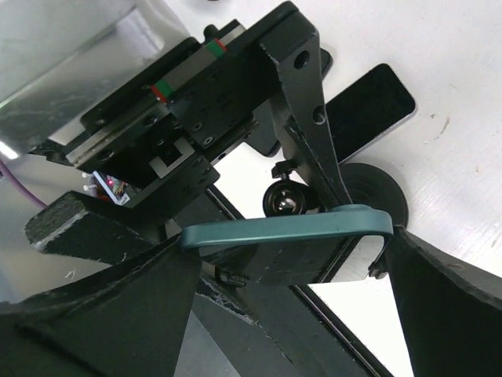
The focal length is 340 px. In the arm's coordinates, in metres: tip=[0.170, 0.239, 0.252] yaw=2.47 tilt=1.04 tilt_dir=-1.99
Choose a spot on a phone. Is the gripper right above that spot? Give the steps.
Phone: pixel (375, 104)
Going straight down, the gripper lands at: (295, 232)
Error right in the picture ≈ -0.006 m, ignoring height (the point only appears right of the landing spot because of the viewpoint)
Error up in the picture ≈ 0.138 m
Picture right, in the arm's axes = (cos(yaw), sin(yaw)) = (cos(2.47), sin(2.47)) = (-0.783, 0.622)
Picture up, in the arm's axes = (-sin(yaw), cos(yaw)) = (-0.622, -0.783)
Move = error right × picture right + error up × picture up = -0.006 × (-0.783, 0.622) + 0.138 × (-0.622, -0.783) = (-0.081, -0.112) m
New position = tip + move = (0.170, 0.239) + (-0.081, -0.112) = (0.089, 0.127) m
Distance to move = √((-0.081)² + (-0.112)²) = 0.138 m
Lined up (within 0.02 m)? 0.138 ≥ 0.02, so no
